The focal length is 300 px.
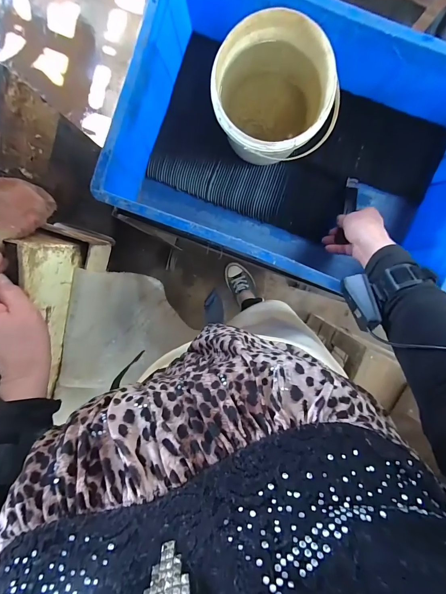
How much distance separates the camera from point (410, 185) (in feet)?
1.74

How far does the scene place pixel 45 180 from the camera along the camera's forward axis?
2.157ft

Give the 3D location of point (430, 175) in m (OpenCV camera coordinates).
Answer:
(0.363, -0.213, 0.524)

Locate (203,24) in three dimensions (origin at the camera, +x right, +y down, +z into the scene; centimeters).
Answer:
(-3.3, -45.7, 50.1)

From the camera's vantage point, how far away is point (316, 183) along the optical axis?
1.760 ft

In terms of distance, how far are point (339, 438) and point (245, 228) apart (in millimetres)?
441

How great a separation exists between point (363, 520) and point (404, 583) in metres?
0.02

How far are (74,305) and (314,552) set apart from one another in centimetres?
44.1

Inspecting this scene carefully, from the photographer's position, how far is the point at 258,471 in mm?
158

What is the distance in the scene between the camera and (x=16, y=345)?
0.30m

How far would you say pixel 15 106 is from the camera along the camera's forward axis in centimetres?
51.8

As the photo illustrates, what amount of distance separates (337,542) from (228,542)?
0.159 feet

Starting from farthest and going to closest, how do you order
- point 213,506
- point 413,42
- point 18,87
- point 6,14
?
point 6,14, point 18,87, point 413,42, point 213,506

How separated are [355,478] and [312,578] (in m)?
0.05

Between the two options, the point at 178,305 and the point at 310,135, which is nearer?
the point at 310,135

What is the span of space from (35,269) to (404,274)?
17.31 inches

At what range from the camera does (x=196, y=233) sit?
1.371 ft

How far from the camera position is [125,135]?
0.42m

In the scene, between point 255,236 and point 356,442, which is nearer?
point 356,442

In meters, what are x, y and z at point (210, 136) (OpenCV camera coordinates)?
(-0.023, -0.285, 0.530)

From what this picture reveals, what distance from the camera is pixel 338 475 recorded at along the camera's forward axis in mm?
156

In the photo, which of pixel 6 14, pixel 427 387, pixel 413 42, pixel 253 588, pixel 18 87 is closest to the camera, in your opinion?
pixel 253 588

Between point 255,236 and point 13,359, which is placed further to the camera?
point 255,236
